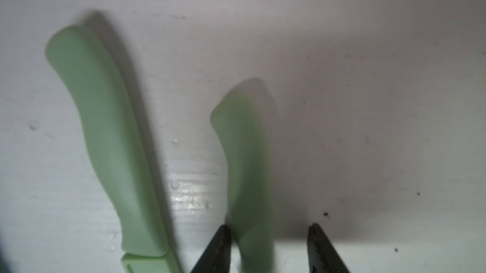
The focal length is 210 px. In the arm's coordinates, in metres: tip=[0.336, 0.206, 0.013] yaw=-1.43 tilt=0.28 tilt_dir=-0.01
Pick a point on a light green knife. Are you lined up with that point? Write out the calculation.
Light green knife: at (81, 61)
Spot straight below the gripper: (268, 235)
Offset right in the picture ≈ -0.064 m
Offset up in the picture ≈ 0.072 m
Picture right, in the arm's axes = (cos(yaw), sin(yaw)) = (cos(-1.43), sin(-1.43)) = (0.140, -0.990)
Picture up, in the arm's axes = (-sin(yaw), cos(yaw)) = (0.990, 0.140)
Move = offset right × picture right + offset up × picture up = -0.064 × (0.140, -0.990) + 0.072 × (0.990, 0.140) = (0.062, 0.073) m
Goal = tip + move = (0.336, 0.206) + (0.062, 0.073) = (0.398, 0.279) m
Distance to move = √(0.062² + 0.073²) = 0.096 m
Lined up (within 0.02 m)? 0.096 ≥ 0.02, so no
